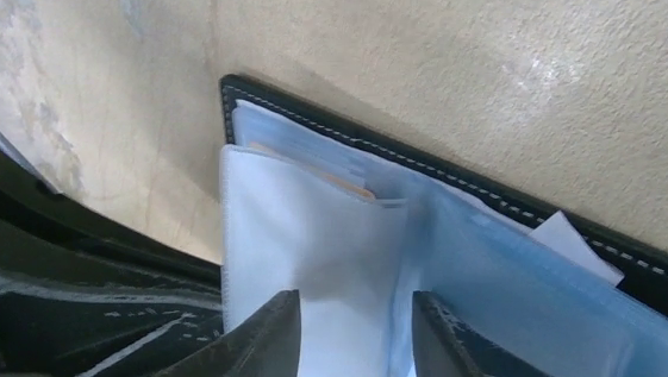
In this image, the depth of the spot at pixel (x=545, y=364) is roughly 11 cm.
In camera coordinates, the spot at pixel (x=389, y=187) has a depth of 13 cm.
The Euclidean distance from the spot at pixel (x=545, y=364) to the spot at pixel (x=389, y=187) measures 6 cm.
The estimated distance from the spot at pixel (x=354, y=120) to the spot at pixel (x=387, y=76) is 2 cm.
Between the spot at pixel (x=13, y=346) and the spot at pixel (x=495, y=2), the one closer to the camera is the spot at pixel (x=495, y=2).
